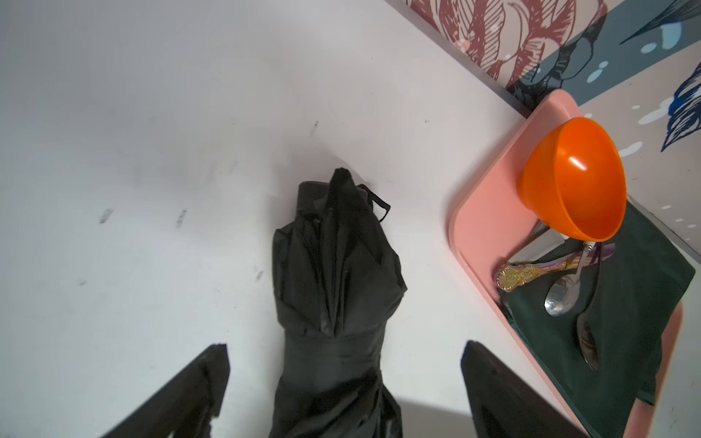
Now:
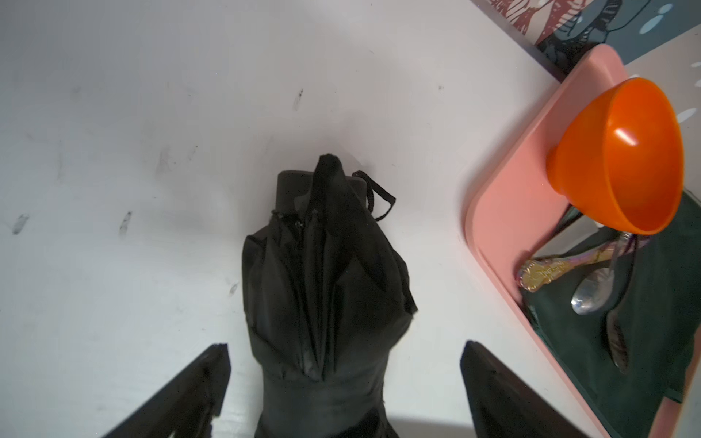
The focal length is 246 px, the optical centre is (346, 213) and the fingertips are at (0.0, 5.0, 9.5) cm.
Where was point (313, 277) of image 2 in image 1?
[329, 257]
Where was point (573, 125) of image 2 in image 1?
[533, 152]
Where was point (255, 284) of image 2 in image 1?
[283, 265]
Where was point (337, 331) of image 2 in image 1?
[346, 298]
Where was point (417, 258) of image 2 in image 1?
[409, 258]
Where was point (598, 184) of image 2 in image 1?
[553, 199]
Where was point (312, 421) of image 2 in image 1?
[326, 368]
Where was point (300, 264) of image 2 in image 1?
[318, 250]
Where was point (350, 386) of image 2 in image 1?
[355, 343]
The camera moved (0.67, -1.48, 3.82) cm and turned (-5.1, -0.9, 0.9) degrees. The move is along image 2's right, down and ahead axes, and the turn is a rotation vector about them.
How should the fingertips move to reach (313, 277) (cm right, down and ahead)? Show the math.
Match in image 1: (329, 257)
Lens distortion: small
Without the rotation = (329, 257) rotated by (5.1, 0.9, -0.9) degrees = (334, 235)
Disparity in y = 235 - 277 = -42 px
Pixels from centre = 235 - 213 = 22 px
Depth = (focal length * move down - pixels from centre * move ahead) / disparity = (246 * (-1.48) - 22 * 3.82) / (-42) = (-364.08 - 84.04) / (-42) = -448.12 / (-42) = 10.7 cm
Right of the camera ≈ -1.4 cm
Down from the camera ≈ 2.6 cm
Offset = (right, down, depth) - fingertips = (-1.4, 2.6, 10.7) - (0.0, 5.0, 9.5) = (-1.4, -2.4, 1.2) cm
Between the fingers? no
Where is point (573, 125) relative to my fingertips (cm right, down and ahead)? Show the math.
Match in image 1: (533, 152)
Lens distortion: small
Without the rotation = (533, 152) rotated by (5.1, 0.9, -0.9) degrees = (543, 124)
Disparity in x = 543 - 573 = -30 px
Pixels from centre = 543 - 346 = 197 px
Depth = (focal length * move right - pixels from centre * move ahead) / disparity = (246 * 0.67 - 197 * 3.82) / (-30) = (164.82 - 752.54) / (-30) = -587.72 / (-30) = 19.6 cm
Right of the camera ≈ 18.2 cm
Down from the camera ≈ -6.7 cm
Offset = (right, down, depth) - fingertips = (18.2, -6.7, 19.6) - (0.0, 5.0, 9.5) = (18.2, -11.7, 10.1) cm
Between the fingers? no
